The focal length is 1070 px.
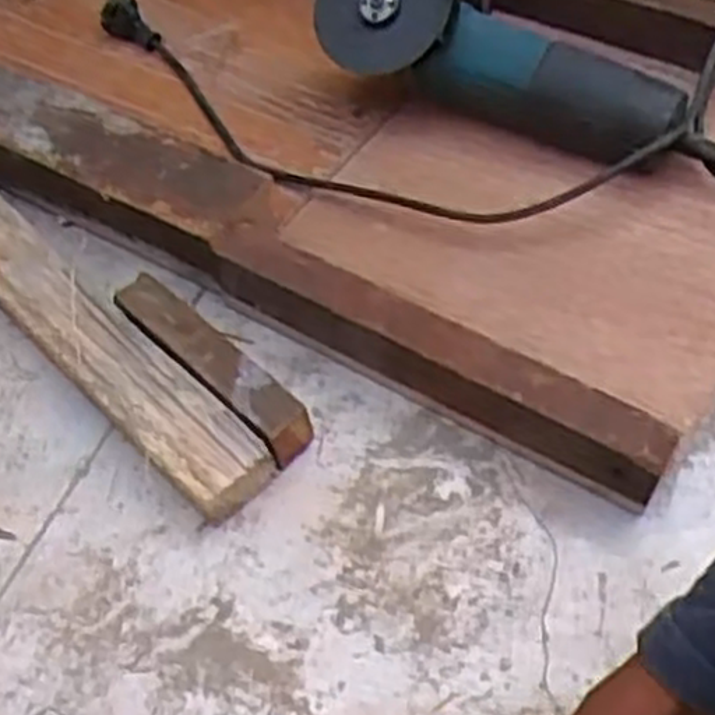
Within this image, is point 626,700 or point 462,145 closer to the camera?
point 626,700

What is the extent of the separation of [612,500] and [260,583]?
0.683ft

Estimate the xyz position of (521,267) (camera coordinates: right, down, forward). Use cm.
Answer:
(10.9, -6.0, 72.4)

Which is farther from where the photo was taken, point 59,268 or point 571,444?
point 59,268

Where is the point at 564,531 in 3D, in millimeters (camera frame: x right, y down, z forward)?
(119, 100, 620)

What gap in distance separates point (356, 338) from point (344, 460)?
2.99 inches

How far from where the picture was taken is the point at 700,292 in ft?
2.350

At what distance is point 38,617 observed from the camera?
60.3cm

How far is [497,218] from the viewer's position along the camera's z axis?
0.740 m

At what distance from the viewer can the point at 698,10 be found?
0.831m

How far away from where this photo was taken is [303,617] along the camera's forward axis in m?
0.594

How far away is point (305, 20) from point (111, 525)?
0.511 metres

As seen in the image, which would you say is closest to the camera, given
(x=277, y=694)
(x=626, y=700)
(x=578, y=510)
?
(x=626, y=700)

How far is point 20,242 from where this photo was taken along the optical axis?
737mm

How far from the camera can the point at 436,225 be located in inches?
29.43

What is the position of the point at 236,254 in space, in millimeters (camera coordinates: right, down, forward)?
(-78, -66, 694)

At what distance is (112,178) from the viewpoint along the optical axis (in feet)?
2.385

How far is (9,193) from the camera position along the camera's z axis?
2.613 ft

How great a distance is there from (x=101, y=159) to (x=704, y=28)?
0.464m

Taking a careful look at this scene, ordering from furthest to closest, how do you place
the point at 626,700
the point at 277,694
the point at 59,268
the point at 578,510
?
the point at 59,268
the point at 578,510
the point at 277,694
the point at 626,700

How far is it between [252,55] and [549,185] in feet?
0.960

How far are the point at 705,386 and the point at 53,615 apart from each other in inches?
16.34

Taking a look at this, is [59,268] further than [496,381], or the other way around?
[59,268]
